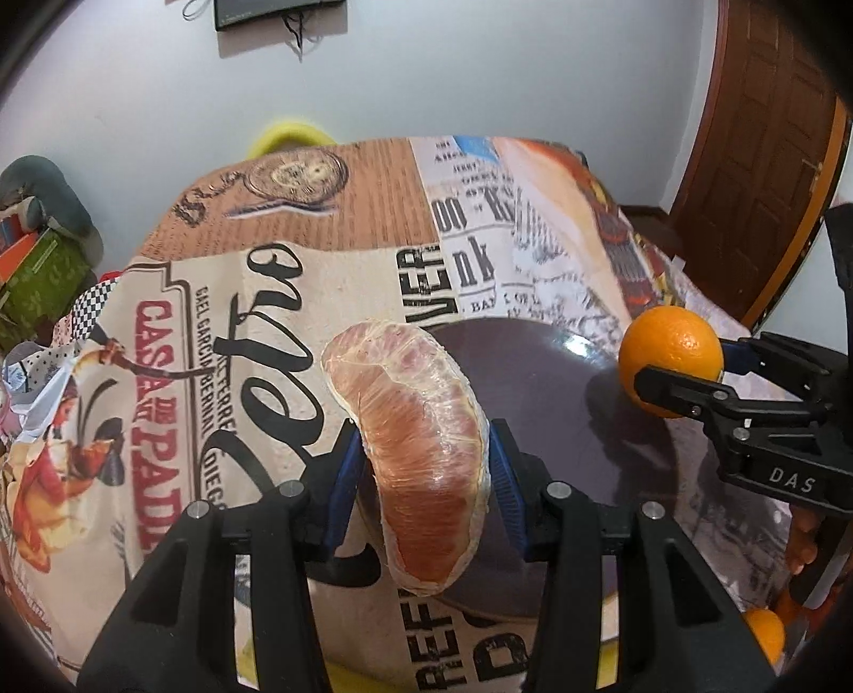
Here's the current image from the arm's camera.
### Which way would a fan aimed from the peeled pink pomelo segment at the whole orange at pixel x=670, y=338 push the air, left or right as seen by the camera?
right

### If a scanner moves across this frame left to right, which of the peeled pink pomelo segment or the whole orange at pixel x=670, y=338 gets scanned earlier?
the peeled pink pomelo segment

